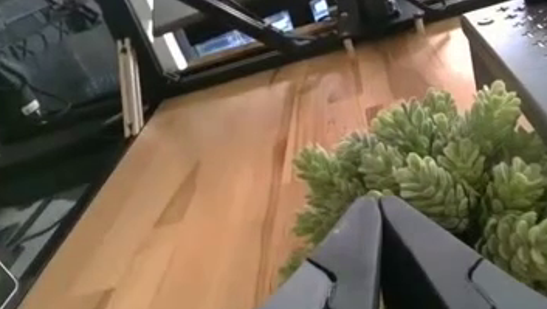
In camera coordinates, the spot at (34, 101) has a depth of 881 mm.
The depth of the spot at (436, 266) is 71 mm.
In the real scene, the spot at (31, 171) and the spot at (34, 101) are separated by 822 mm, point to point.
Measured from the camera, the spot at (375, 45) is 699 mm away.
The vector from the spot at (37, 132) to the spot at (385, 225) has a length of 889 mm.
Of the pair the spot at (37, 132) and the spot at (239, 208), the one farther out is the spot at (37, 132).
